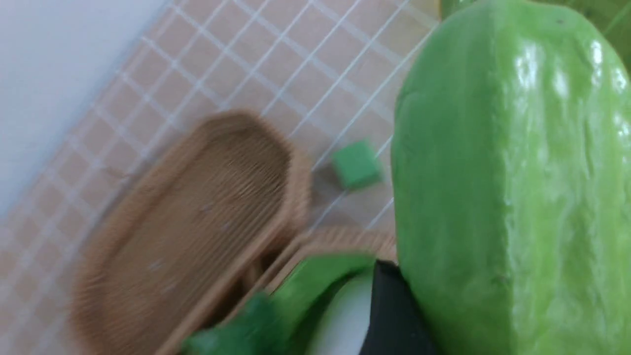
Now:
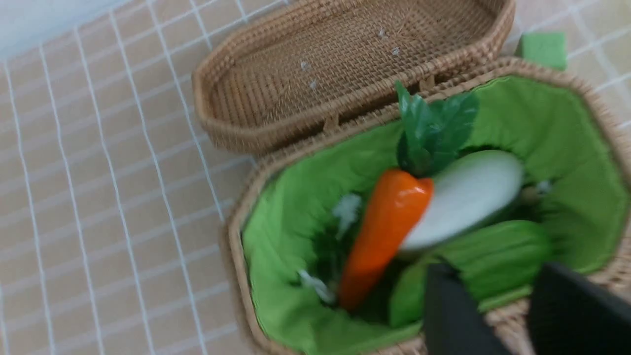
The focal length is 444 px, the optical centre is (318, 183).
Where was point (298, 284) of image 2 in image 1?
out of view
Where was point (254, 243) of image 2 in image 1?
out of view
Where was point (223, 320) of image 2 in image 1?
out of view
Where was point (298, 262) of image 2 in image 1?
out of view
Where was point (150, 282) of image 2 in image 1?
out of view
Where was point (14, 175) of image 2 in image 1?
out of view
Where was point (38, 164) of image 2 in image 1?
out of view
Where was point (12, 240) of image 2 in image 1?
out of view
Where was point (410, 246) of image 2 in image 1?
out of view
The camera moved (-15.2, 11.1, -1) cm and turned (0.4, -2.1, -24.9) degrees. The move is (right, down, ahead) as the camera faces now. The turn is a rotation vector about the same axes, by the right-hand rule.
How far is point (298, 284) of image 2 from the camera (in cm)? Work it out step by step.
Match in image 1: out of view, so can't triangulate
Estimated depth ≈ 36.2 cm
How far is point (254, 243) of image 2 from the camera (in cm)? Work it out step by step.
Match in image 1: out of view, so can't triangulate
Estimated depth ≈ 31.2 cm
